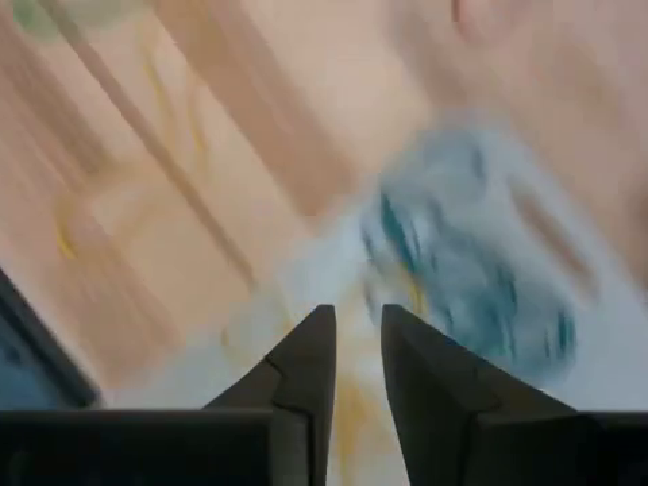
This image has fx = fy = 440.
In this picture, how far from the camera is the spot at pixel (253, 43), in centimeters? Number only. 22.6
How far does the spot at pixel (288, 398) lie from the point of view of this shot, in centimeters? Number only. 6.1
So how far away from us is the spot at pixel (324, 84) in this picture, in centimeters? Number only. 22.9
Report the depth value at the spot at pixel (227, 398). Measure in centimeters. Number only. 6.2
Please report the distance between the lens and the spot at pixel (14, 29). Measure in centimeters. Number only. 21.8
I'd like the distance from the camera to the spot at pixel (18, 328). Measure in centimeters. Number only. 22.6
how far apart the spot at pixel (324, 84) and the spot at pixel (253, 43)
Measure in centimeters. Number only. 4.2
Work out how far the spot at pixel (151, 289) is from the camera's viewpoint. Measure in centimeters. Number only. 23.0
